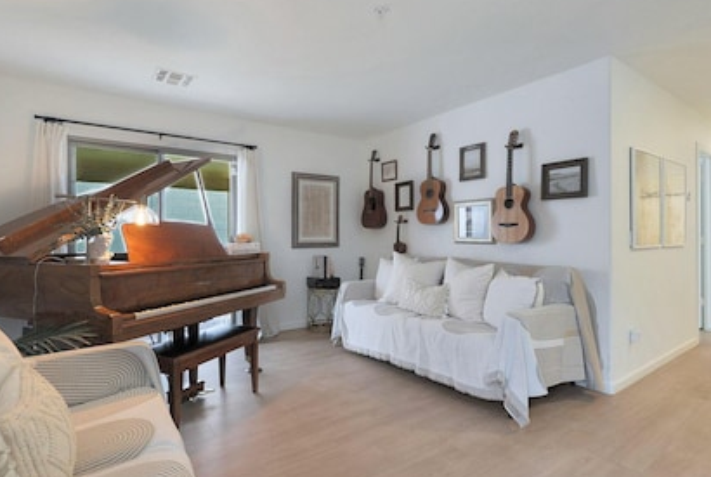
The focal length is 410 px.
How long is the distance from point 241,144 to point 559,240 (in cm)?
324

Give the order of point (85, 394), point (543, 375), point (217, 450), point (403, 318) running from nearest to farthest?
point (85, 394)
point (217, 450)
point (543, 375)
point (403, 318)

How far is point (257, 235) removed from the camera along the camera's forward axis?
443 cm

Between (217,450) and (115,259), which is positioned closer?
(217,450)

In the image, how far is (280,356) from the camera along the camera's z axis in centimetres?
376

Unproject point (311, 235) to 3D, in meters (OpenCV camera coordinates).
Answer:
(-0.52, -0.04, 4.91)

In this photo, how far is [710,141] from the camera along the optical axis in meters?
4.24

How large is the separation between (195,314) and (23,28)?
205 cm

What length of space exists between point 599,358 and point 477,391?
0.98 m

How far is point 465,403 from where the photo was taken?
2722mm

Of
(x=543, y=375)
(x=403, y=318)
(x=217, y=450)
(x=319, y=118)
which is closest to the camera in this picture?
(x=217, y=450)

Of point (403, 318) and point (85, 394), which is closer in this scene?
point (85, 394)

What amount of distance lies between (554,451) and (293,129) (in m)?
3.99

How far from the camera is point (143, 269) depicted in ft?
7.25

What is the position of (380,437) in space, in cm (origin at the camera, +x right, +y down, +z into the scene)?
(15, 111, 228)

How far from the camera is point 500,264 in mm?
3371

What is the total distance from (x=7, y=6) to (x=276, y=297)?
2322 millimetres

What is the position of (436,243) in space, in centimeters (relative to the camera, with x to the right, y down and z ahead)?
(86, 5, 429)

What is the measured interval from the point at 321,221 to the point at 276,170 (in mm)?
804

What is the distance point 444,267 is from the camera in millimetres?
3674

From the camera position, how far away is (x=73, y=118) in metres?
3.56

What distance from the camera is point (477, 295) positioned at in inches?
123

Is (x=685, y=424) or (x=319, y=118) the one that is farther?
(x=319, y=118)
